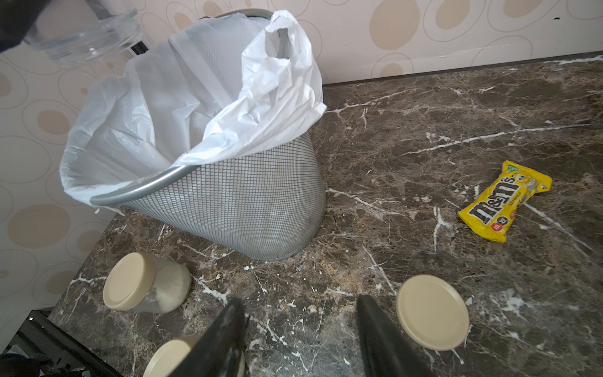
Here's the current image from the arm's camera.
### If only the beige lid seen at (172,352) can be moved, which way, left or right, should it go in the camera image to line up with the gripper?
Right

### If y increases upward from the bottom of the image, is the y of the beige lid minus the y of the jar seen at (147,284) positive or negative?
Negative

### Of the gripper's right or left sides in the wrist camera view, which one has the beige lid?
Left

